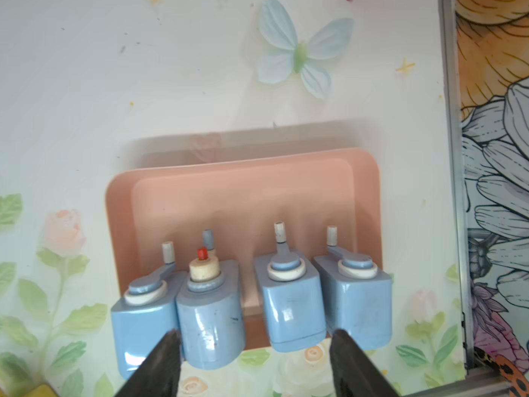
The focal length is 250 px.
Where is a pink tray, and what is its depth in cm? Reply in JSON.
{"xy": [313, 190], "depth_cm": 29.5}
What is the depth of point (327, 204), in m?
0.298
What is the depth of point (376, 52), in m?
0.289
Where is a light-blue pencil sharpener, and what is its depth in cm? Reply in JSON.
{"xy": [288, 277], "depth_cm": 22.5}
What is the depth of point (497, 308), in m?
0.344
